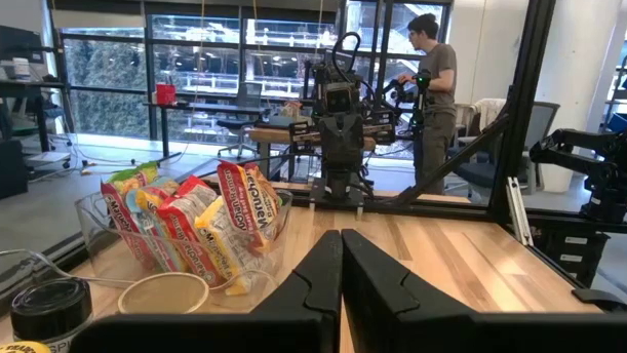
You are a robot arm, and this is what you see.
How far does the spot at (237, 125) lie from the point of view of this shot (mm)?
4544 millimeters.
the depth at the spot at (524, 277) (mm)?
511 millimeters.
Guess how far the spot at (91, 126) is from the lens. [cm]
479.2 centimeters.
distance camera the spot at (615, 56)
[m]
3.468 meters.
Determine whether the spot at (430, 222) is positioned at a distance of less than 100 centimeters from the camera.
Yes.
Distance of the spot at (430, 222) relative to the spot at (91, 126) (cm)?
541.1 centimeters.
